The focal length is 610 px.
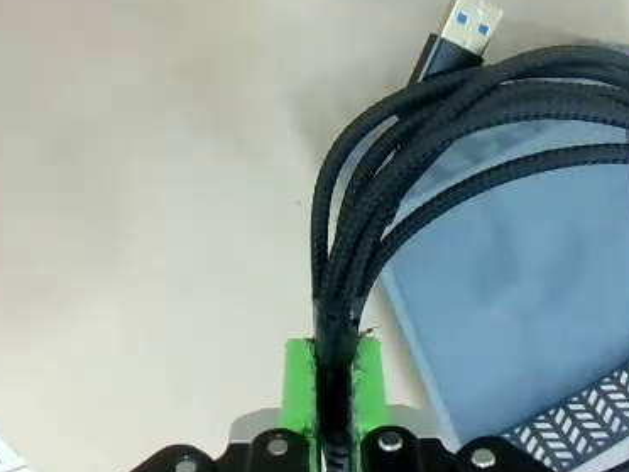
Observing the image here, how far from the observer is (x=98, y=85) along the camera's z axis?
12.55 inches

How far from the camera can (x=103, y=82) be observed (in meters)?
0.319

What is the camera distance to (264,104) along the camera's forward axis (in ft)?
1.117

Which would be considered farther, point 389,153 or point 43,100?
point 43,100

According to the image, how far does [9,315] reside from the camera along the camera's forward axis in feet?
1.187

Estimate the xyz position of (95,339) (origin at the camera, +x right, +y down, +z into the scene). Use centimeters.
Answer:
(-14.3, 6.8, 37.9)

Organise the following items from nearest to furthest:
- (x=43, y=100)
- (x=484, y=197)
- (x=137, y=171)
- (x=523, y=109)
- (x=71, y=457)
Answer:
(x=523, y=109)
(x=43, y=100)
(x=137, y=171)
(x=484, y=197)
(x=71, y=457)

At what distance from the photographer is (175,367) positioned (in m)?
0.398

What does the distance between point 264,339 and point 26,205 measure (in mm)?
175

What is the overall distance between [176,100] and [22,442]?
0.906ft

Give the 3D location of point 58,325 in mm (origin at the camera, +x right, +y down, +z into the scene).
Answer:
(-165, 59, 371)

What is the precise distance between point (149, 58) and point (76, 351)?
19.5cm

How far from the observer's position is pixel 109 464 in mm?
422

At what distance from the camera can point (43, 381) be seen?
385 millimetres

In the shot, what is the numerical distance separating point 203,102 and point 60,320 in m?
0.169

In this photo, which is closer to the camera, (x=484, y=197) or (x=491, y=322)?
(x=484, y=197)

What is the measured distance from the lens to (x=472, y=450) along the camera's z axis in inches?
4.00
